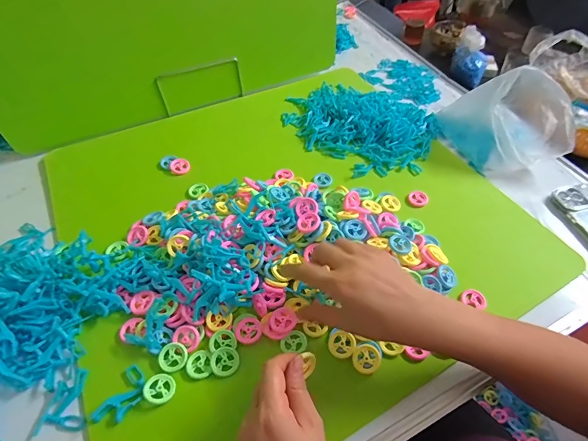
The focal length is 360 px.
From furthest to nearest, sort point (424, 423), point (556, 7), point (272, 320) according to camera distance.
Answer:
1. point (556, 7)
2. point (272, 320)
3. point (424, 423)

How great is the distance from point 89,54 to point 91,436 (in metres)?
0.63

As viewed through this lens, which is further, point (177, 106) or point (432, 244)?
point (177, 106)

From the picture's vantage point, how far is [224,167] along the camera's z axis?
24.27 inches

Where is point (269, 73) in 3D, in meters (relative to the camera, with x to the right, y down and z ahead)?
(-0.050, -0.310, 0.773)

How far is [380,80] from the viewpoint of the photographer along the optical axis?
749mm

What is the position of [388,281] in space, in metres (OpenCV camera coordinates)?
(0.091, 0.058, 0.339)

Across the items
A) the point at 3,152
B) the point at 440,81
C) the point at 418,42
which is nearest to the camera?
the point at 3,152

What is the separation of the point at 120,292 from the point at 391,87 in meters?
0.61

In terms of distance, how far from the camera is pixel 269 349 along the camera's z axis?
0.41 m

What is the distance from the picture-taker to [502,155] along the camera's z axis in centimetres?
54.6

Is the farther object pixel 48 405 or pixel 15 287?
pixel 15 287

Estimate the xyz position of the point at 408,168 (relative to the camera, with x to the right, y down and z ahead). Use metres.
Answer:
(0.190, -0.085, 0.582)

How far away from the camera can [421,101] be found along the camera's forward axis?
0.69 meters

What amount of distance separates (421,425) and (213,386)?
215 millimetres

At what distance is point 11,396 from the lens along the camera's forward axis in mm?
393

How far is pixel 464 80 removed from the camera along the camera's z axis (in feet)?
3.05

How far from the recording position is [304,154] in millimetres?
614

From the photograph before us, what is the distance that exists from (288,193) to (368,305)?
0.24 m

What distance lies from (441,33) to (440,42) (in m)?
0.04

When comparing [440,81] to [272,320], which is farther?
[440,81]

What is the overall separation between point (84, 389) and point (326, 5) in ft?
2.23

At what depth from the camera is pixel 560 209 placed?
0.51 metres
